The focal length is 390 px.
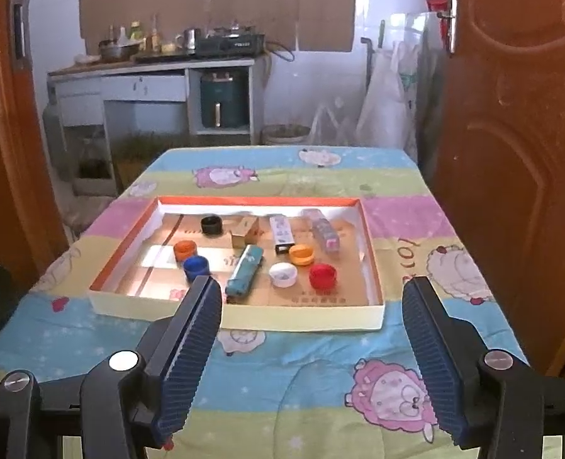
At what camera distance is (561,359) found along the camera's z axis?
57.3cm

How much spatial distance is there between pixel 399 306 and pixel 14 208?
454 mm

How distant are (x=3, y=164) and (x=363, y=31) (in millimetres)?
2135

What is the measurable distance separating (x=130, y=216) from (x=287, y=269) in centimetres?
28.3

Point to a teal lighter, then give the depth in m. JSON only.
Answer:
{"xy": [244, 269], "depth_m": 0.429}

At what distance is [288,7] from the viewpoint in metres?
1.98

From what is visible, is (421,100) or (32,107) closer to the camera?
(32,107)

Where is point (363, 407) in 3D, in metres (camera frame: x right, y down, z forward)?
(0.062, 0.145, 0.285)

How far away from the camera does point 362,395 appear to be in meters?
0.30

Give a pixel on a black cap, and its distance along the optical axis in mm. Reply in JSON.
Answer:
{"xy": [212, 224], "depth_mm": 539}

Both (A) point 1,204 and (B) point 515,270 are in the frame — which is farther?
(B) point 515,270

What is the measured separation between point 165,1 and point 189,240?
214.6cm

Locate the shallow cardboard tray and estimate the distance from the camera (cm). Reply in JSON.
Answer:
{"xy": [121, 255], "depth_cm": 44.5}

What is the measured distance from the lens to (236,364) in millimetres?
331

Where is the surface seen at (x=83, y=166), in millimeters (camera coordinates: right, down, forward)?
(-1230, -350, 2146)

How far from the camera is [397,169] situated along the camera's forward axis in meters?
0.71

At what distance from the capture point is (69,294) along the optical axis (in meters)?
0.41

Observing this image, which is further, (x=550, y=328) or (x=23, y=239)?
(x=550, y=328)

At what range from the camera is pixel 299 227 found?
0.53m

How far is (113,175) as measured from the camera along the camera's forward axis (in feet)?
6.78
